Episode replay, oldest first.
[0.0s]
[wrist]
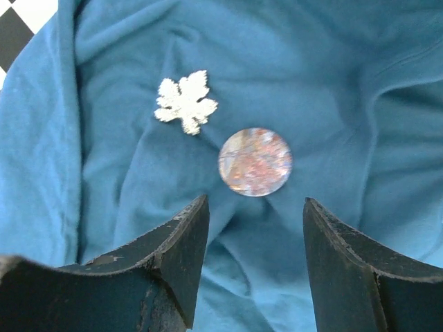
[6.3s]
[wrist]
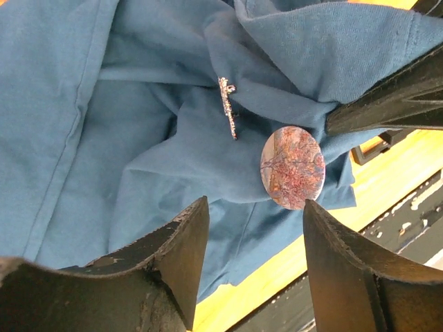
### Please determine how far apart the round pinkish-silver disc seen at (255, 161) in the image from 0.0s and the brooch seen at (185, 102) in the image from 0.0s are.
roughly 60 mm

